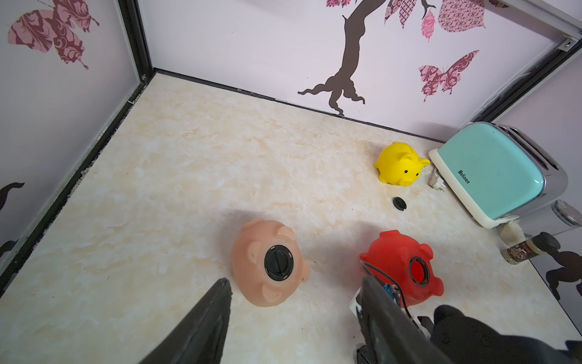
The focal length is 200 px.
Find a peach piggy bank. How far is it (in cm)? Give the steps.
Position in the image: (269, 266)
Edges: (234, 276), (298, 247)
Apparent size = sqrt((298 - 234)**2 + (276 - 247)**2) = 70 px
Actual size ~ 9.8 cm
Depth = focal length * actual size / apparent size = 200 * 9.8 / 70 = 28.0 cm
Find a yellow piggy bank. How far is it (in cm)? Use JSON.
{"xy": [401, 164], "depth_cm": 52.5}
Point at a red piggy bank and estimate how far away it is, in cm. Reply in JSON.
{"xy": [397, 254], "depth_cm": 34.7}
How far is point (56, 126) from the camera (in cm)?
36.1
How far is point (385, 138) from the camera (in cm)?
73.1
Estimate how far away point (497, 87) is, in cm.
73.7
